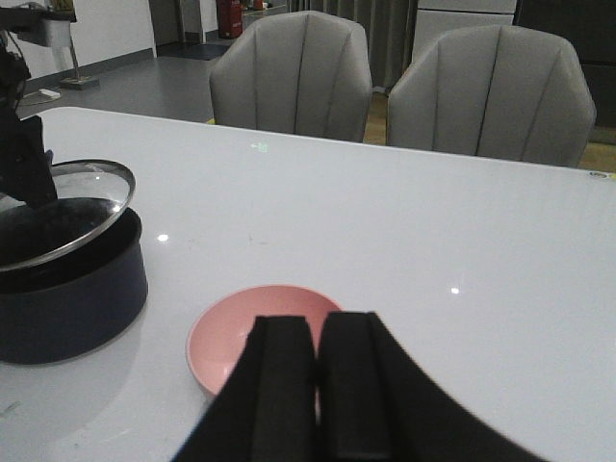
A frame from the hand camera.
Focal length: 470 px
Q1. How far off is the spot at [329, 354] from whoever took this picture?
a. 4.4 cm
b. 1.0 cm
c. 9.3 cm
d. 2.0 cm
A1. c.

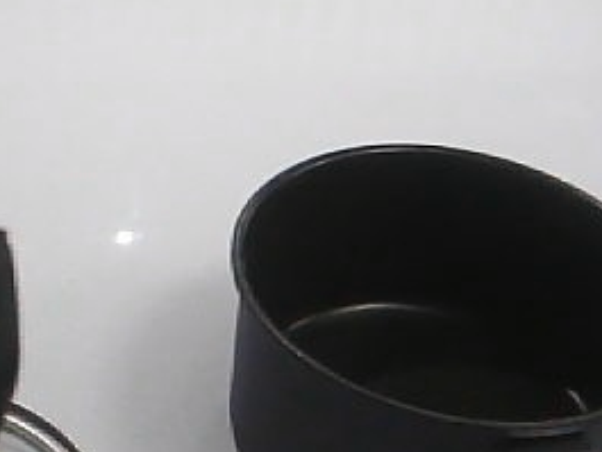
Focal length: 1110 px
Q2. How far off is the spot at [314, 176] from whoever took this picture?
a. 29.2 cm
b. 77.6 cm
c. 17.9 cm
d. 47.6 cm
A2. d.

